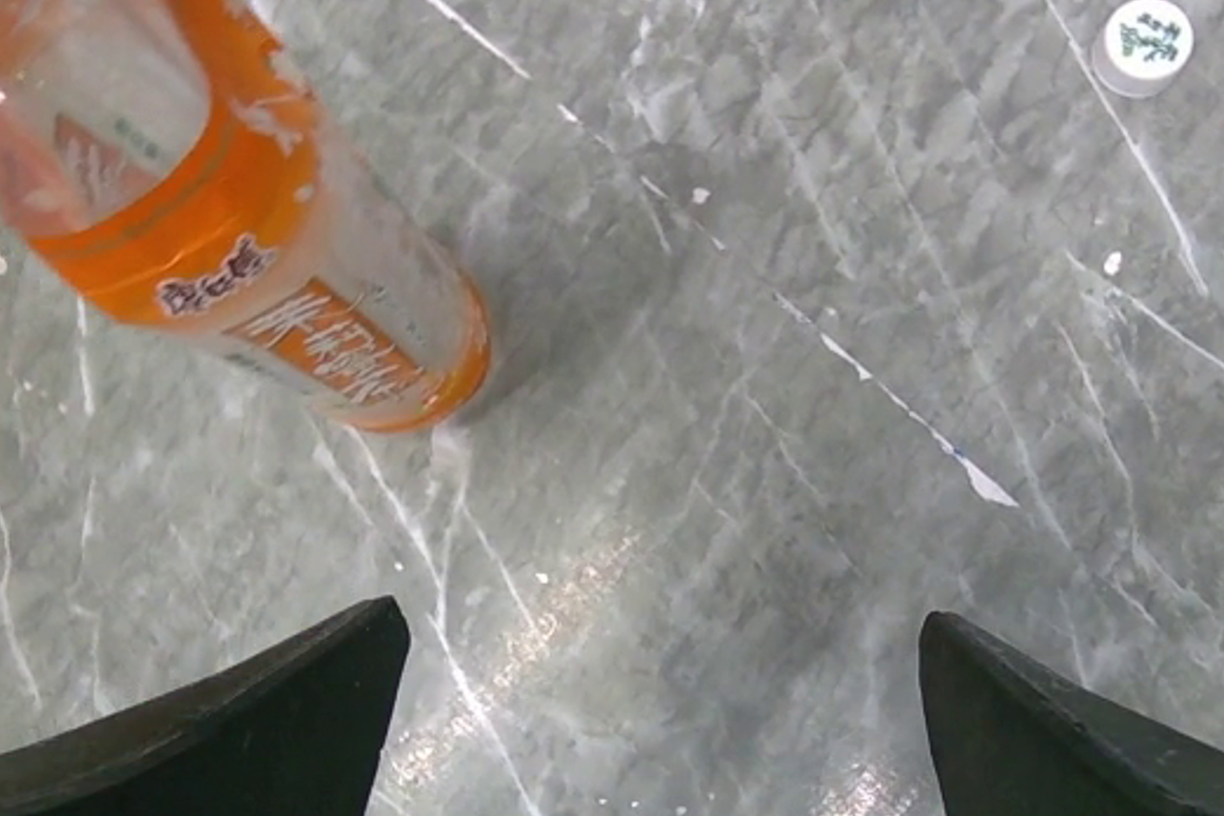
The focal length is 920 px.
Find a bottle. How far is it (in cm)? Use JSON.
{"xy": [151, 142], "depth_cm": 13.9}
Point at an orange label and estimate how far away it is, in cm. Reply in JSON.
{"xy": [313, 330], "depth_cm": 20.1}
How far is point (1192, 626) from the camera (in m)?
0.300
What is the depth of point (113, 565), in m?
0.320
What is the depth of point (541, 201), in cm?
32.3
